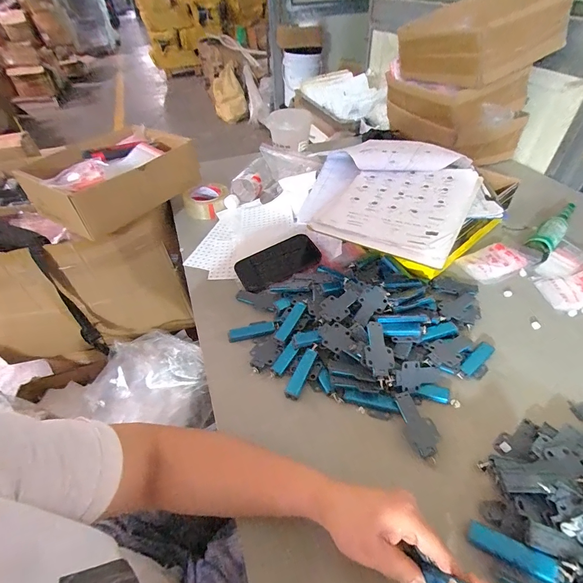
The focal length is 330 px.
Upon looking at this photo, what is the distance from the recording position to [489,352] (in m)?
0.512

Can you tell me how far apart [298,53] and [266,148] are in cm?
206.5

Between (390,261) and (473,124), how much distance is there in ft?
1.702

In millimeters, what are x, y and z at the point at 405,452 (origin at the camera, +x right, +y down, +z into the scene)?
(144, 204, 421)

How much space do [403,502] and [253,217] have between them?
64.8 centimetres

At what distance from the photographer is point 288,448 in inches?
17.48

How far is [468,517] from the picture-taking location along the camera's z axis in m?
0.363

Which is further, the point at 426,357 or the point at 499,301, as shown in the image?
the point at 499,301

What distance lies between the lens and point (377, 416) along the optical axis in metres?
0.451

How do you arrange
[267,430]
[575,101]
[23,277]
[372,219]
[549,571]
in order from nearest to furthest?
[549,571] → [267,430] → [372,219] → [23,277] → [575,101]

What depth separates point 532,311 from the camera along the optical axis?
576mm

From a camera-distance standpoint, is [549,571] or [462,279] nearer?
[549,571]

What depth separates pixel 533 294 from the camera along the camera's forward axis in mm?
599

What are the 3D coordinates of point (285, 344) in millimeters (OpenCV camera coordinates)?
(-10, 83, 519)

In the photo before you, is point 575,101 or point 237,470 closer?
point 237,470

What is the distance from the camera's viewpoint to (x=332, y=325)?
51.3cm

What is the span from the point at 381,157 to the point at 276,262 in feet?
1.022

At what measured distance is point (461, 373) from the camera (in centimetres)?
48.3

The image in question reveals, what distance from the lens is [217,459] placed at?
0.362 metres

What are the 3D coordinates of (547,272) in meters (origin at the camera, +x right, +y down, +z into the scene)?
(0.483, -0.036, 0.626)

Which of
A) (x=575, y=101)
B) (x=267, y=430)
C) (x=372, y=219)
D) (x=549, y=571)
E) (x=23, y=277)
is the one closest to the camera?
(x=549, y=571)

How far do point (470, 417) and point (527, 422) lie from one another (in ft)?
0.231

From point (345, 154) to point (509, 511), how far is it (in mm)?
713
